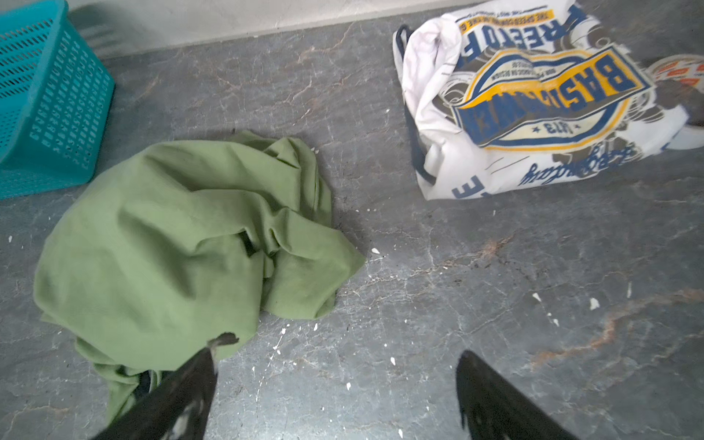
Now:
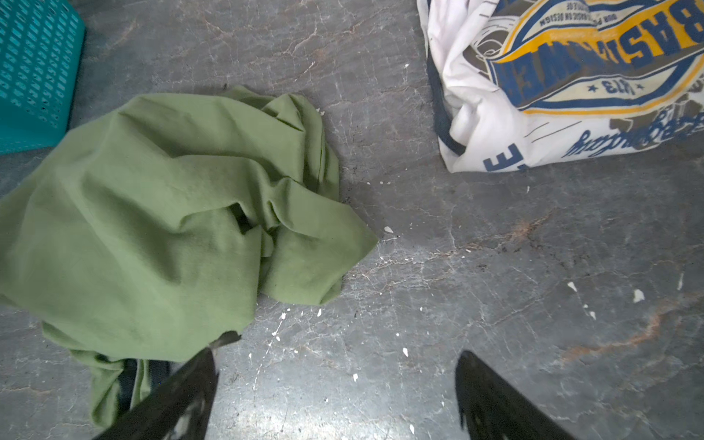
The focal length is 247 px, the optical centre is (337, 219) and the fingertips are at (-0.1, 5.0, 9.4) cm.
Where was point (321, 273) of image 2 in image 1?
[316, 290]
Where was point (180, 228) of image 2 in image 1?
[196, 251]
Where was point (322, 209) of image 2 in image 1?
[316, 234]
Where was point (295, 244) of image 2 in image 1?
[294, 265]
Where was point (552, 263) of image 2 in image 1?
[518, 277]
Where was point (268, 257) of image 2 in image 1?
[269, 278]
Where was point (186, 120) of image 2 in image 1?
[201, 162]
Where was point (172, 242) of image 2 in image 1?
[189, 263]
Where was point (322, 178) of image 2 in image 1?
[316, 207]
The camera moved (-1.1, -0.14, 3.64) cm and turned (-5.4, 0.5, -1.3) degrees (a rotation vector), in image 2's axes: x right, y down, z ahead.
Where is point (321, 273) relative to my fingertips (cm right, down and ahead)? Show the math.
In image 1: (316, 290)
Lens distortion: small
Corrected for the turn = (316, 290) rotated by (5.4, -0.5, 1.3) degrees = (313, 265)
Shift in x = 313 - 321 = -8 px, too small to triangulate
Estimated depth ≈ 22.5 cm
Right of the camera ≈ -1.5 cm
Down from the camera ≈ 4.6 cm
Offset = (right, down, depth) - fingertips = (-1.5, 4.6, 22.5) - (-0.1, 5.0, 9.4) = (-1.4, -0.4, 13.1) cm
Between the fingers? no
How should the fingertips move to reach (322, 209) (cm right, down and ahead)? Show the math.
In image 1: (316, 234)
Lens distortion: small
Corrected for the turn = (316, 234) rotated by (5.4, -0.5, 1.3) degrees = (314, 210)
Shift in x = 314 - 322 = -8 px, too small to triangulate
Estimated depth ≈ 22.5 cm
Right of the camera = (x - centre x) · depth / focal length = (322 - 337) · 22.5 / 247 = -1.4 cm
Down from the camera = (y - centre y) · depth / focal length = (209 - 219) · 22.5 / 247 = -0.9 cm
Offset = (right, down, depth) - fingertips = (-1.4, -0.9, 22.5) - (-0.1, 5.0, 9.4) = (-1.3, -5.9, 13.1) cm
Between the fingers? no
